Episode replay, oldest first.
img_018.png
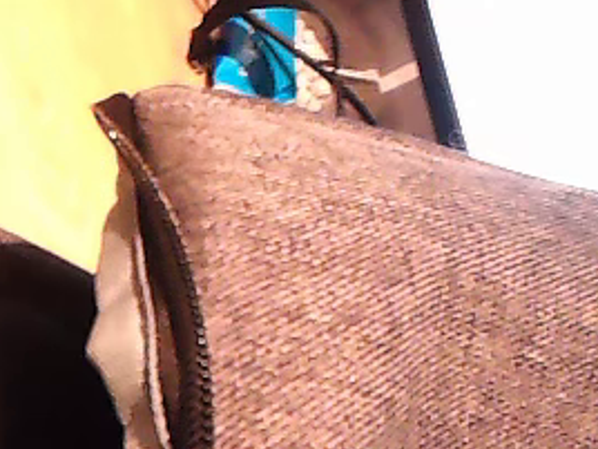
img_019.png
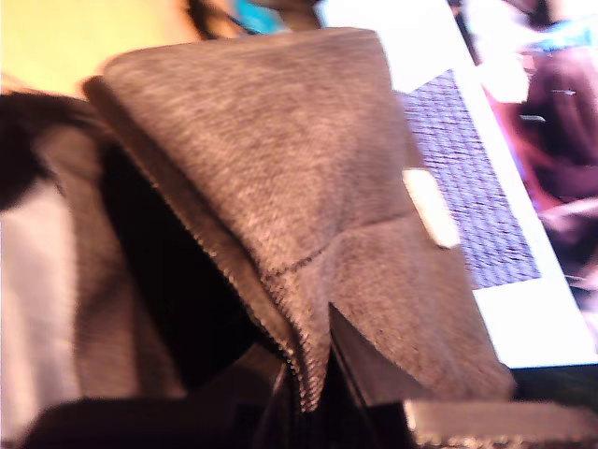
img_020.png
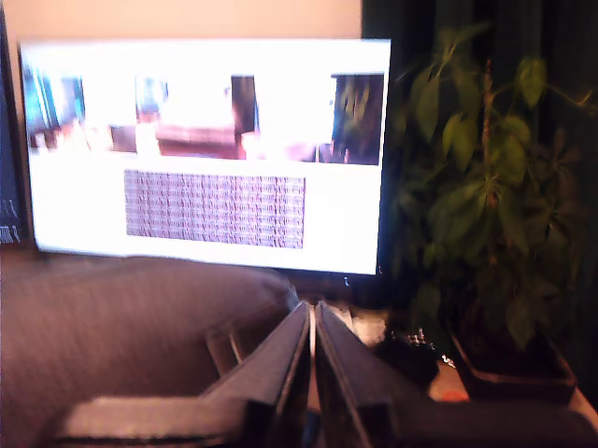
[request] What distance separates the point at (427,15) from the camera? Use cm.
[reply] 56.5 cm
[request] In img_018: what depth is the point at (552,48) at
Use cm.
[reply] 58.9 cm
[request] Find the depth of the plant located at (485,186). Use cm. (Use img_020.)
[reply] 50.4 cm
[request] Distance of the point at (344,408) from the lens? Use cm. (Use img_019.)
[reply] 9.1 cm
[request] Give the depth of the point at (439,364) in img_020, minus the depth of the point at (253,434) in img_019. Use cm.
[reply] 54.5 cm
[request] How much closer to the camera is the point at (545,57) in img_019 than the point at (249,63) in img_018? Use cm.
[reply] 20.3 cm
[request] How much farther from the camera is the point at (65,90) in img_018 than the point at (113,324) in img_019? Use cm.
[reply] 26.4 cm
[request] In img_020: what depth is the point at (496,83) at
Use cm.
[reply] 53.5 cm
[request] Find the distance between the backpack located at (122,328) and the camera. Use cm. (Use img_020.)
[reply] 28.9 cm
